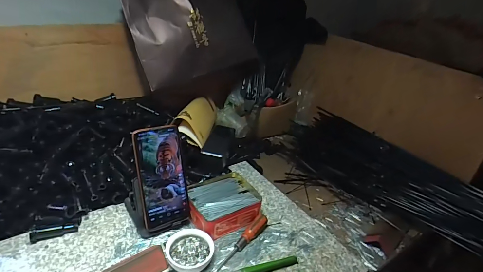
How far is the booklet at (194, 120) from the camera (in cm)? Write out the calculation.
Edge pixels: (179, 132), (211, 100)
Physical span ≈ 11.2 cm
Span in pixels = √((211 − 179)² + (132 − 100)²) = 45 px
Focal length ≈ 300 px
Depth = focal length × physical span ÷ span in pixels = 300 × 11.2 ÷ 45 = 74.7 cm
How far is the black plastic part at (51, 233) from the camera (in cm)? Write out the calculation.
Edge pixels: (29, 238), (78, 225)
Physical span ≈ 8.3 cm
Span in pixels = √((78 − 29)² + (238 − 225)²) = 51 px
Depth = focal length × physical span ÷ span in pixels = 300 × 8.3 ÷ 51 = 48.8 cm
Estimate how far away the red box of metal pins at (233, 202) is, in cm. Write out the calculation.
Edge pixels: (191, 221), (262, 197)
Physical span ≈ 13.9 cm
Span in pixels = √((262 − 191)² + (221 − 197)²) = 75 px
Depth = focal length × physical span ÷ span in pixels = 300 × 13.9 ÷ 75 = 55.6 cm
